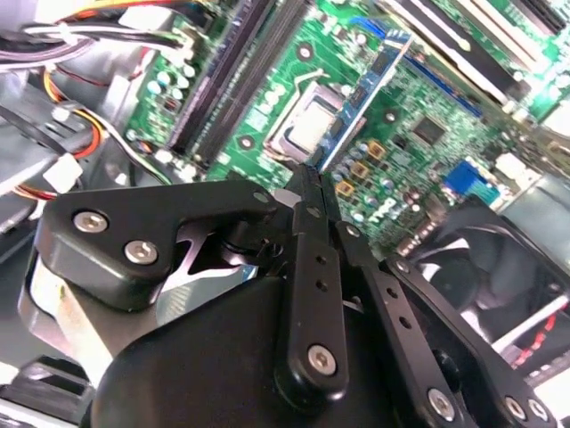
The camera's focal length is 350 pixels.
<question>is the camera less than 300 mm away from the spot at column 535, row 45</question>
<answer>yes</answer>
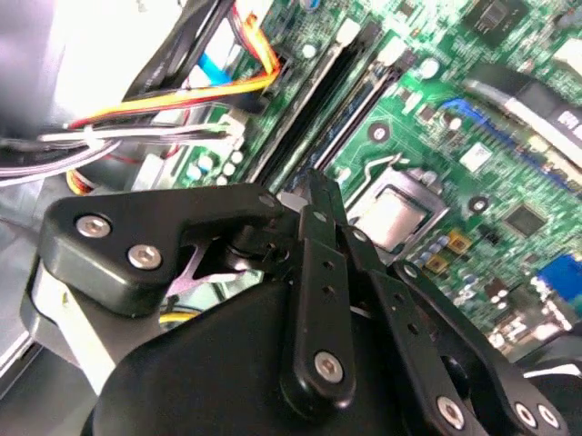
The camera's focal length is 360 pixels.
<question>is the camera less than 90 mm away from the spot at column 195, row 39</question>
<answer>no</answer>
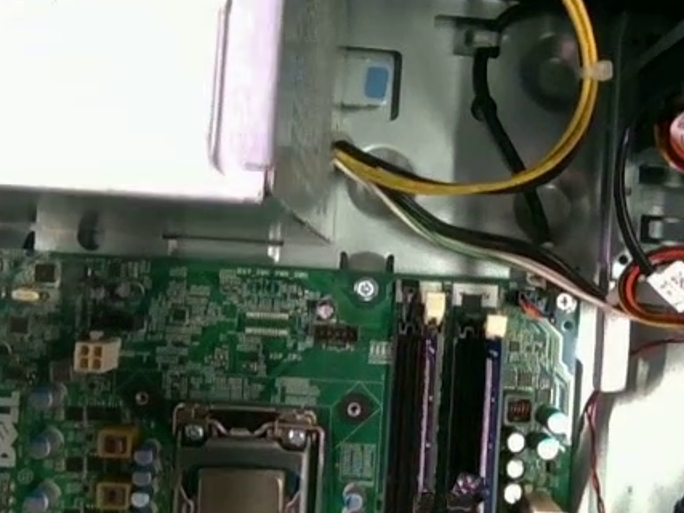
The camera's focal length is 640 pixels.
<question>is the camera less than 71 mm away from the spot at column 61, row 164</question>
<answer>no</answer>
